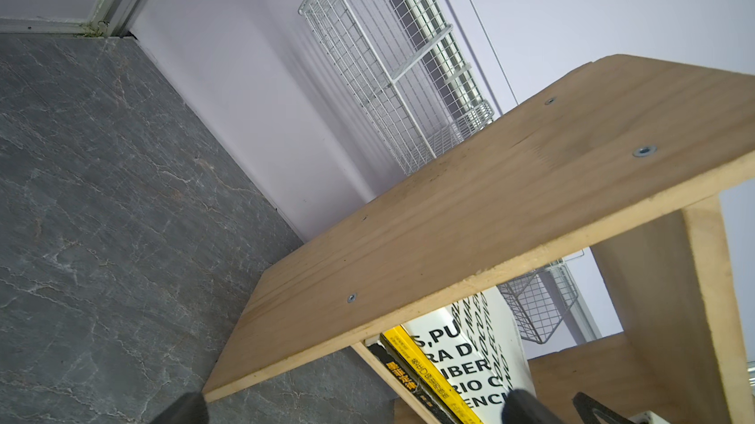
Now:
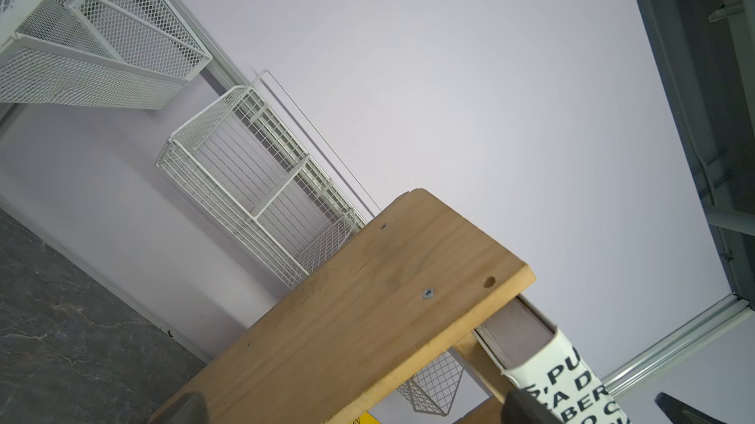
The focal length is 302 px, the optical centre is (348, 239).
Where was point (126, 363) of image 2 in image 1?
[245, 222]
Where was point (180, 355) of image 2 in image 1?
[285, 231]
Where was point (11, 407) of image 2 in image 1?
[170, 228]
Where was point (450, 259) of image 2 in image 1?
[686, 114]
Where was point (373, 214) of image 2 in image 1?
[504, 111]
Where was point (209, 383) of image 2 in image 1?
[323, 247]
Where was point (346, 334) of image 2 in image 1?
[504, 199]
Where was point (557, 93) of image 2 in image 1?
out of view
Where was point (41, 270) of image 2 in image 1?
[184, 126]
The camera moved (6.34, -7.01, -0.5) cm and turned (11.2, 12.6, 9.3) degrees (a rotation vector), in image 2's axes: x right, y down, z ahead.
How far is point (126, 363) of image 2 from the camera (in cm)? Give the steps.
Match in image 1: (245, 222)
Lens distortion: small, but non-square pixels can throw off triangulation
Estimated depth ≈ 45.3 cm
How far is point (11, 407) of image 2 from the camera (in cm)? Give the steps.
Match in image 1: (170, 228)
Lens distortion: small, but non-square pixels can throw off triangulation
Estimated depth ≈ 32.7 cm
